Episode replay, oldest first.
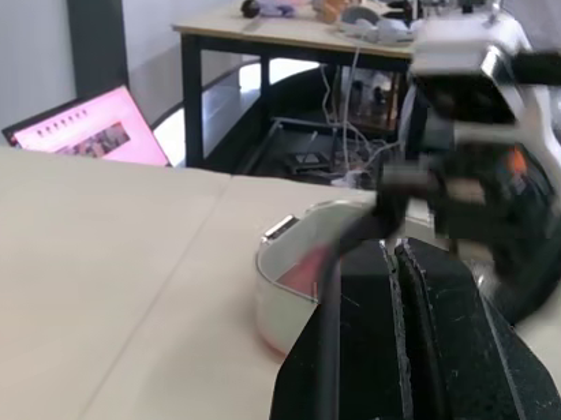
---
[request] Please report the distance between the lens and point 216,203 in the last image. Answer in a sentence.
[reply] The camera is 63.3 cm from point 216,203 in the last image.
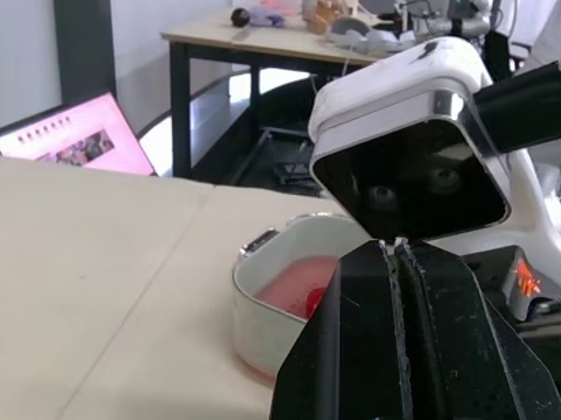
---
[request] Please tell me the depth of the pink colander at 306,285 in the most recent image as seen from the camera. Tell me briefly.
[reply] Somewhere near 43.7 cm.
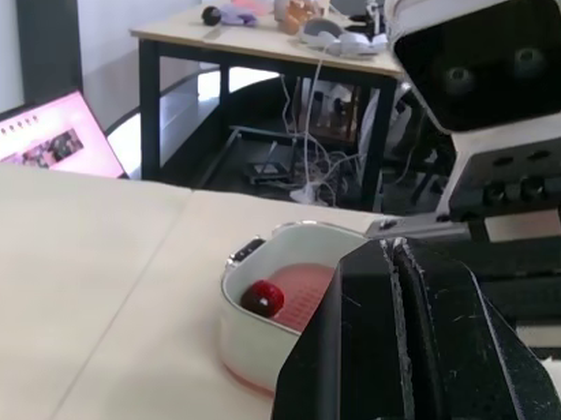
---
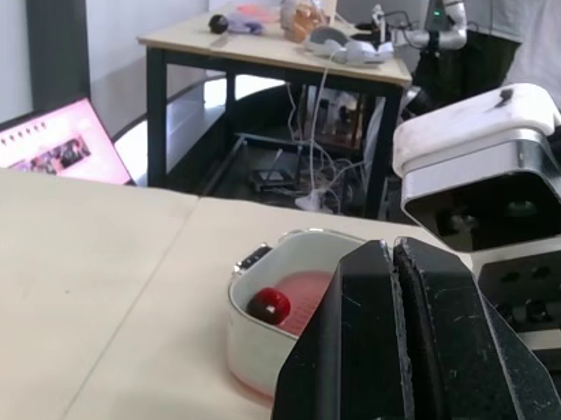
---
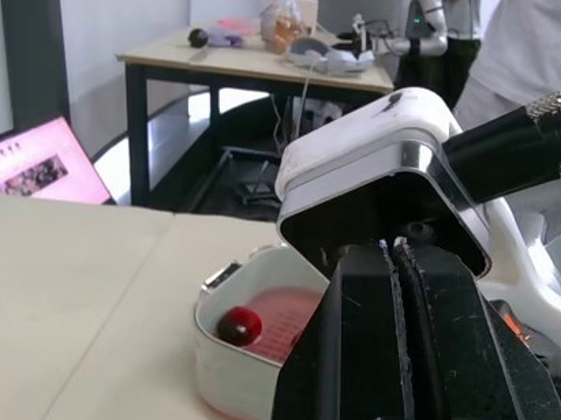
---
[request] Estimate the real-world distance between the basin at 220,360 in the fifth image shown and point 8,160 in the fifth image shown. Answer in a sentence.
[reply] It's about 74.2 cm.
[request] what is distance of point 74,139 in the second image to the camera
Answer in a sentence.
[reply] I'd estimate 96.7 cm.
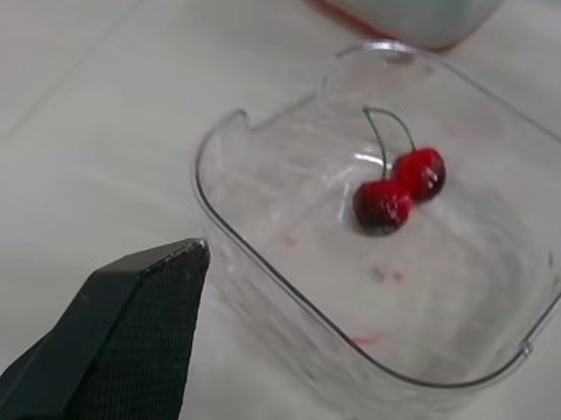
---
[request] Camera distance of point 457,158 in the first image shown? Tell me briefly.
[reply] Approximately 23.9 cm.
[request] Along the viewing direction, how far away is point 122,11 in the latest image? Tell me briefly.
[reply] Around 39.1 cm.
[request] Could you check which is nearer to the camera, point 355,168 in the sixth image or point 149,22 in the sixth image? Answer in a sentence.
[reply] Point 355,168 in the sixth image sits closer.
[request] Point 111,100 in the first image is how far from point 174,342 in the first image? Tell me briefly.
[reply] ~75.0 cm
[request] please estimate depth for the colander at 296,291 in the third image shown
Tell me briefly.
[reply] Approximately 44.0 cm.
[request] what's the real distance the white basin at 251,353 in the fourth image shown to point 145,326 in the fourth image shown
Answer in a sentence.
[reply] My estimate is 12.1 cm.
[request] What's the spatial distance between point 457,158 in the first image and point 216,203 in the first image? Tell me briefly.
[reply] Somewhere around 42.3 cm.
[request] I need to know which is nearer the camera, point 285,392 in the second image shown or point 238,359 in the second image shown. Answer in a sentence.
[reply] Point 285,392 in the second image shown is in front.
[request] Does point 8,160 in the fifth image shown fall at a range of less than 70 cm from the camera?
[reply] no
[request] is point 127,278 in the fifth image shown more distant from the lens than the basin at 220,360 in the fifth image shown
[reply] yes
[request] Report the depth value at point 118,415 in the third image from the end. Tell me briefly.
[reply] Estimated at 37.0 cm.
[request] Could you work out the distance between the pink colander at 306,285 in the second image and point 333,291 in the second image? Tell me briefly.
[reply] Just about 36.5 cm.
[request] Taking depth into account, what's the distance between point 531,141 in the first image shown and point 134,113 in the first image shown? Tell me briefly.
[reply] About 97.2 cm, straight-line.
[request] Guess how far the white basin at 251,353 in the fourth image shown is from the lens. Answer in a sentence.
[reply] The white basin at 251,353 in the fourth image shown sits about 37.3 cm away.
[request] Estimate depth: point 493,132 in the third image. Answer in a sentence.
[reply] Its depth is about 14.3 cm.
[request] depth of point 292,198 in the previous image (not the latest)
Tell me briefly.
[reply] Looks like 12.8 cm.
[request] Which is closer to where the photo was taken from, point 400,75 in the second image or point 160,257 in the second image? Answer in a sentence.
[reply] That would be point 400,75 in the second image.
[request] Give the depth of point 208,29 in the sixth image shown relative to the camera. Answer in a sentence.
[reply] It's roughly 38.5 cm from the lens.
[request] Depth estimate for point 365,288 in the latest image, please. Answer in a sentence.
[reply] That's 26.3 cm.
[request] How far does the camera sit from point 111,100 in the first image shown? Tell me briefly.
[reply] Looks like 106.1 cm.
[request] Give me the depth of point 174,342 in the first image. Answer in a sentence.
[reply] It's 42.0 cm away.
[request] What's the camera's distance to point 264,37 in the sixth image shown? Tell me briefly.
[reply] Roughly 38.4 cm from the viewpoint.
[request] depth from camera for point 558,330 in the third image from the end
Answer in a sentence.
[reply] I'd estimate 14.7 cm.
